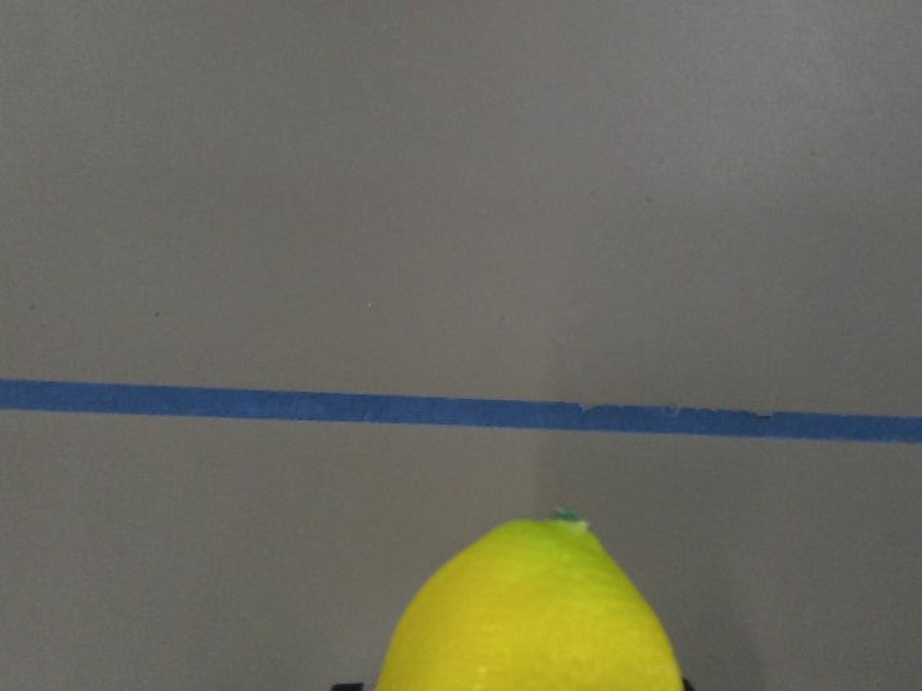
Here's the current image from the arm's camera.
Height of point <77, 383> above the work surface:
0 millimetres
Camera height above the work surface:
243 millimetres
